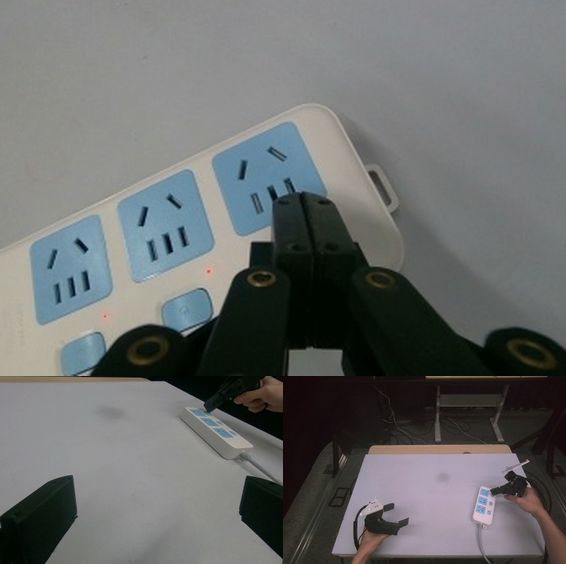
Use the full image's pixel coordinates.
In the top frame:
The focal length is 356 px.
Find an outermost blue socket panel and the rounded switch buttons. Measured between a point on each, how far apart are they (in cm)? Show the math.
Outermost blue socket panel: pixel (268, 176), depth ≈ 12.5 cm
Rounded switch buttons: pixel (187, 310), depth ≈ 11.8 cm
Difference in the image plane ≈ 5.2 cm
Depth difference = 12.5 − 11.8 = 0.7 cm
Total distance = √(difference in the image plane² + depth difference²) = √(5.2² + 0.7²) = 5.2 cm
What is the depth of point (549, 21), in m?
0.143
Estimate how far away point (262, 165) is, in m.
0.127
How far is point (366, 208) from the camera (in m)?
0.113
